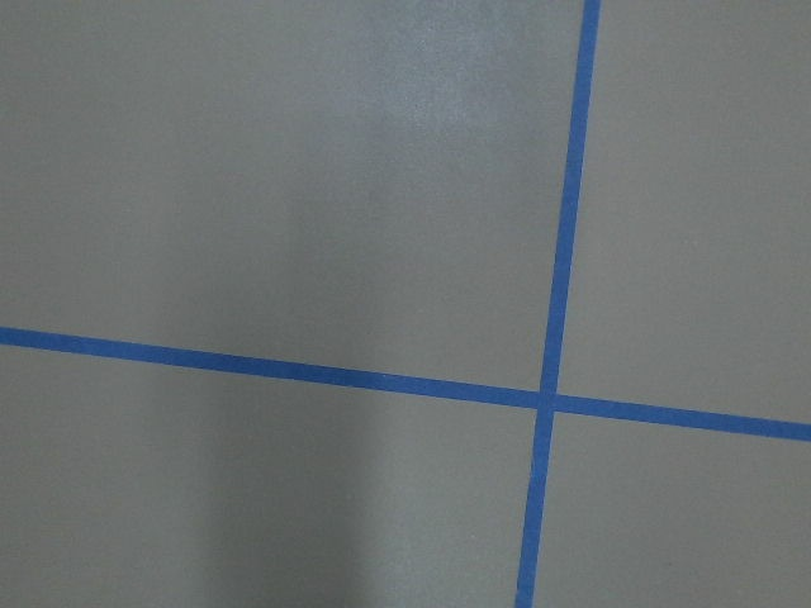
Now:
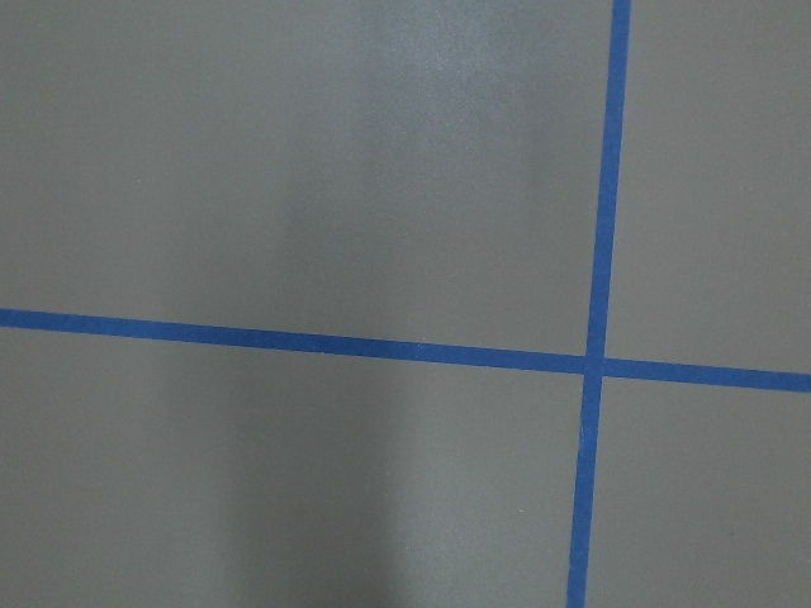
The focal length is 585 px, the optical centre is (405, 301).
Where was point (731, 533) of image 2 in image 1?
[669, 564]
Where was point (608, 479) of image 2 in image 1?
[557, 509]
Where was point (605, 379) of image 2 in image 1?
[556, 414]
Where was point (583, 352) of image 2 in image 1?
[537, 388]
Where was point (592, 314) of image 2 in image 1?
[547, 353]
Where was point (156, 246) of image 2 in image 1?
[141, 271]
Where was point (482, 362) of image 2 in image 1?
[443, 394]
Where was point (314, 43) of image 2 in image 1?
[301, 90]
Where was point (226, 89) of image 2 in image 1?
[215, 128]
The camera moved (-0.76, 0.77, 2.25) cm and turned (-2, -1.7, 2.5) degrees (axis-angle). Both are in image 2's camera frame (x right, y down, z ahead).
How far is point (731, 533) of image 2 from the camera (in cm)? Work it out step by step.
Match in image 1: (669, 564)
Lens distortion: small
Corrected for the turn = (669, 564) rotated by (2, 1.7, -2.5) degrees = (697, 531)
Disparity in x = 697 − 731 = -34 px
Pixels from centre = 697 − 405 = 292 px
Depth = (focal length × move right − pixels from centre × move ahead) ÷ disparity = (585 × (-0.76) − 292 × 2.25) ÷ (-34) = (-444.6 − 657) ÷ (-34) = -1101.6 ÷ (-34) = 32.4 cm
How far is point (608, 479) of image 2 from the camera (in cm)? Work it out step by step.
Match in image 1: (557, 509)
Lens distortion: small
Corrected for the turn = (557, 509) rotated by (2, 1.7, -2.5) degrees = (582, 481)
Disparity in x = 582 − 608 = -26 px
Pixels from centre = 582 − 405 = 177 px
Depth = (focal length × move right − pixels from centre × move ahead) ÷ disparity = (585 × (-0.76) − 177 × 2.25) ÷ (-26) = (-444.6 − 398.25) ÷ (-26) = -842.85 ÷ (-26) = 32.4 cm
